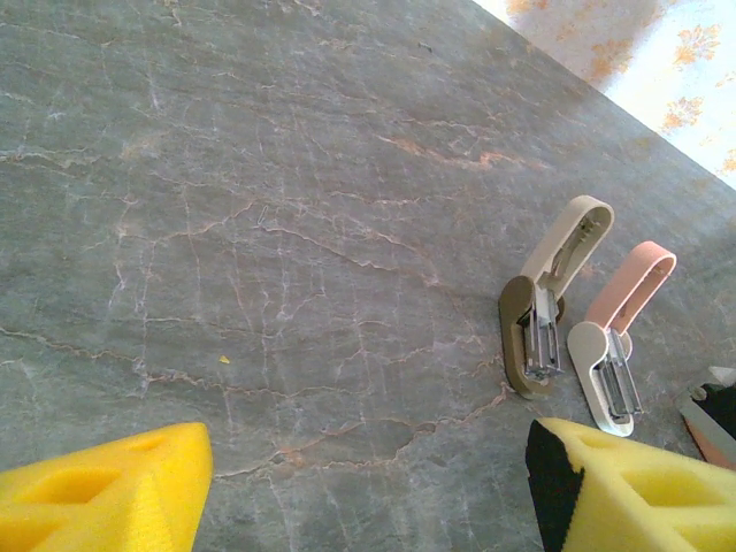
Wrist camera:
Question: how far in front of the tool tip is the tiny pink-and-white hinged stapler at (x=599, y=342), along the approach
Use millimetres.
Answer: 152 mm

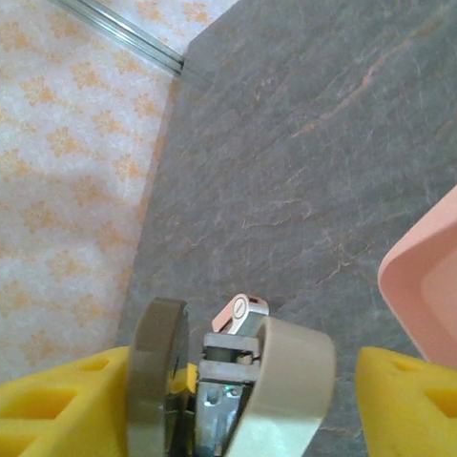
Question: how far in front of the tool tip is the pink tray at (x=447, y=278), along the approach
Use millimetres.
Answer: 136 mm

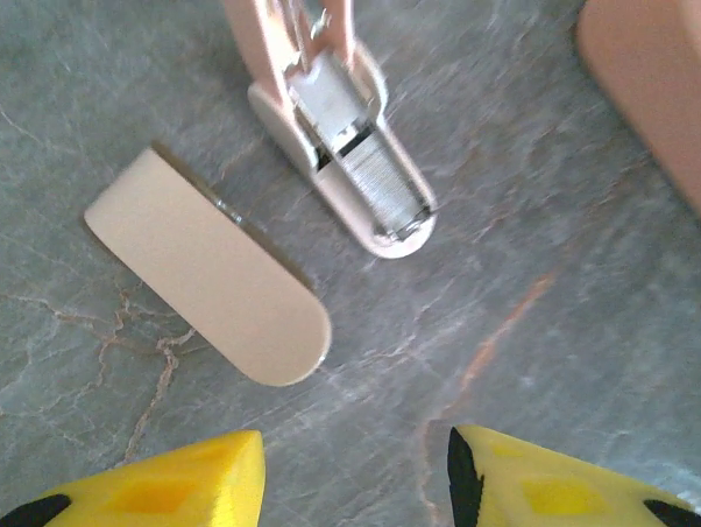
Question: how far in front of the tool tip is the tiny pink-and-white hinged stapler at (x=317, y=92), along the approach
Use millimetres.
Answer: 54 mm

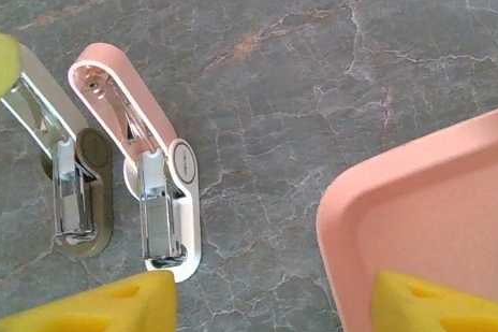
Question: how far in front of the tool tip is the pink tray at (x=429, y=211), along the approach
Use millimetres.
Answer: 73 mm

